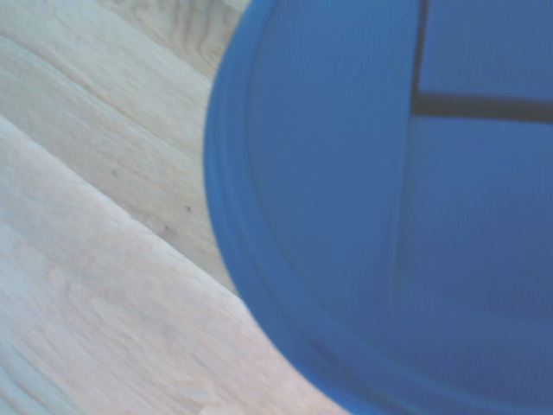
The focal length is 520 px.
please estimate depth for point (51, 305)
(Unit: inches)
12.4 inches.
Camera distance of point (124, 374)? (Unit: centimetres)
30.3 centimetres.
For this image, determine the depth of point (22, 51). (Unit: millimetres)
360 millimetres.
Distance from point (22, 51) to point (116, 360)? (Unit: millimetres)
217 millimetres.
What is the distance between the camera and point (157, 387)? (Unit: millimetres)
300 millimetres.
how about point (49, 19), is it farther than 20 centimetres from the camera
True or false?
True.
